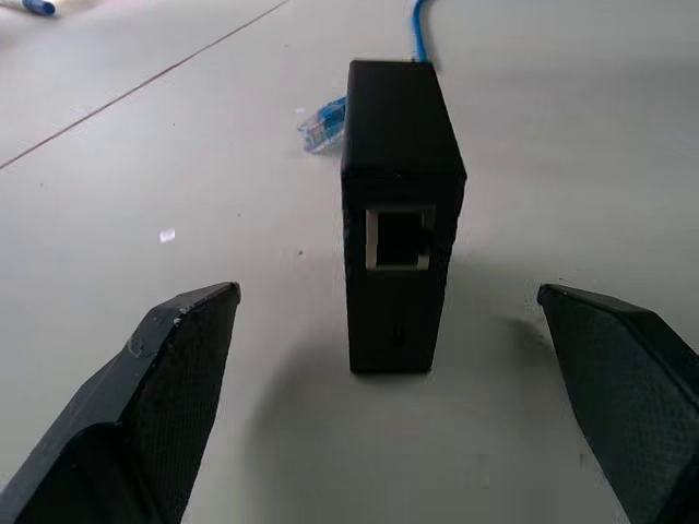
10 centimeters — is the empty port located at (398,238) closer than that to the camera? (yes/no) Yes.
For this image, determine the depth of pixel (174,360). Pixel (174,360) is at a depth of 6.8 centimeters.
What depth would a depth sensor at the camera report for the small black box located at (398,142)? Measured from the camera, the small black box located at (398,142) is 7.6 centimeters away.
Checking: how far is the small black box located at (398,142) from the empty port located at (398,238)? Measured in 3D, the distance from the small black box located at (398,142) to the empty port located at (398,238) is 1.7 centimeters.
How far is pixel (282,292) beyond pixel (384,177) as seen from the camera? The difference in camera distance, pixel (282,292) minus pixel (384,177), is 4.8 centimeters.
Pixel (426,176) or pixel (225,390), which one's closer? Comparing pixel (225,390) with pixel (426,176), the nearer to the camera is pixel (426,176).
Pixel (301,259) closer than 30 centimeters to the lens? (yes/no) Yes.
what depth is pixel (306,492) at The distance from the camera to pixel (306,492) comes out to 8.4 centimeters.
